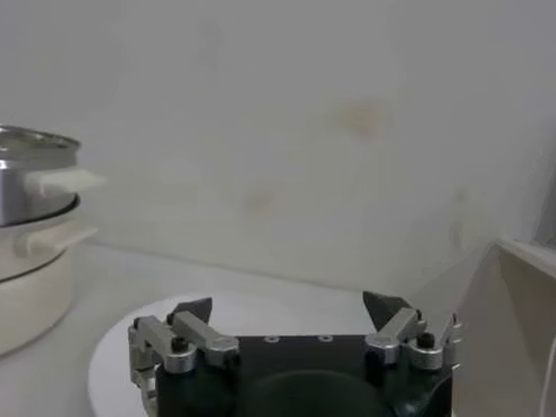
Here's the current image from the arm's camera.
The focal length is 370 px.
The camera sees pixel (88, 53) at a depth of 67.5 centimeters.
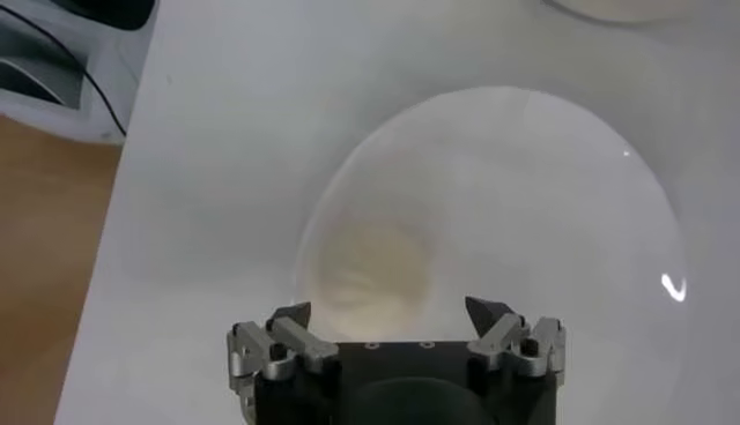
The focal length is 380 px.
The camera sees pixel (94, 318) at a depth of 25.0 centimeters.
